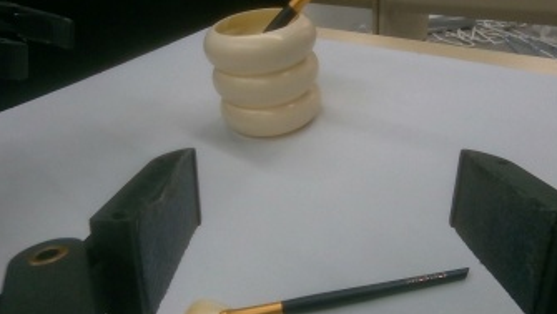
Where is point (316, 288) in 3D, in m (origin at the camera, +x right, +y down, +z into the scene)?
(0.023, 0.077, 0.214)

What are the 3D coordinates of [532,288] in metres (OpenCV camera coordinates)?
(0.049, 0.026, 0.069)

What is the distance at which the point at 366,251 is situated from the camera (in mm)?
228

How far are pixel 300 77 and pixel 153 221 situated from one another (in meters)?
0.259

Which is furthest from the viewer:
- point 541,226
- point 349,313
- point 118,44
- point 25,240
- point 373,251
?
point 118,44

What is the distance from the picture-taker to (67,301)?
0.053 meters

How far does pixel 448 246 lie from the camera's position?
0.727 ft

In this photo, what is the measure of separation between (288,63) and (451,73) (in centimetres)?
21.1

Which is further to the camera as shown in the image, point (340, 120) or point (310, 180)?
point (340, 120)

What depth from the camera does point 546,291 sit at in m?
0.067

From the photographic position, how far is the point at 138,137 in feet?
1.256

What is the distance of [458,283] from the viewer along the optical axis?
202mm

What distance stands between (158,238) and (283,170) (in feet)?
0.759

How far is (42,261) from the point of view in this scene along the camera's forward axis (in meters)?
0.064

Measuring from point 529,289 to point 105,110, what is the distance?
461mm

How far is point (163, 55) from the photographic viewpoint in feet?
1.875

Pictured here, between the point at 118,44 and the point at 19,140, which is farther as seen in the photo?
the point at 118,44
